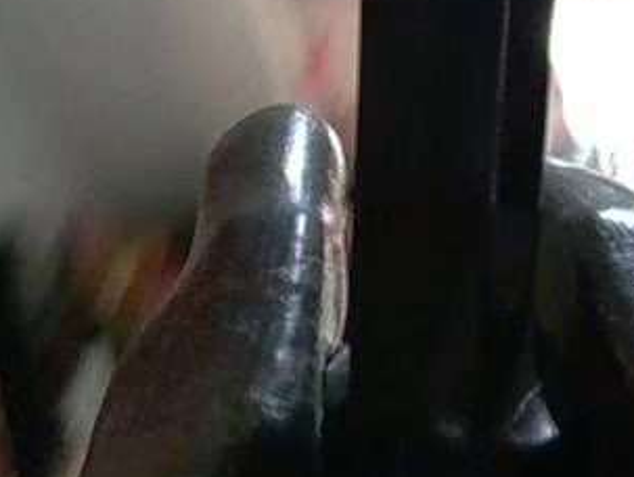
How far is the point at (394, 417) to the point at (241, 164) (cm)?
3.0 cm
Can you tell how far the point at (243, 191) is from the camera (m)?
The point at (243, 191) sits about 0.079 m away.
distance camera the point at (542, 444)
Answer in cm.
6.8 cm from the camera.
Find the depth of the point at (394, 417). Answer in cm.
Roughly 6.8 cm.
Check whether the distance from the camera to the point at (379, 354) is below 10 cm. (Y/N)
Y
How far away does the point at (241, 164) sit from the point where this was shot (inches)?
Estimated at 3.3 in.
